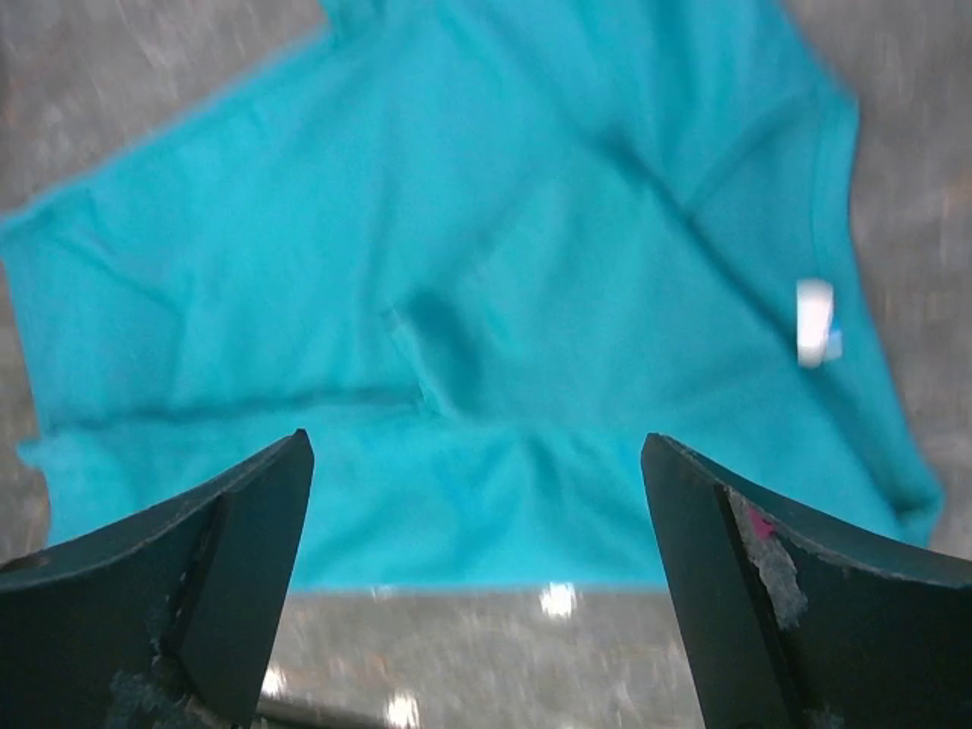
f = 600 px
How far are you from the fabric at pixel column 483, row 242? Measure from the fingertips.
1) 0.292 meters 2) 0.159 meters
2
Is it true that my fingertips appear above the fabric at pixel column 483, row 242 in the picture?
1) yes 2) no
2
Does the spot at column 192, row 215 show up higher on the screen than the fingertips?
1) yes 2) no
1
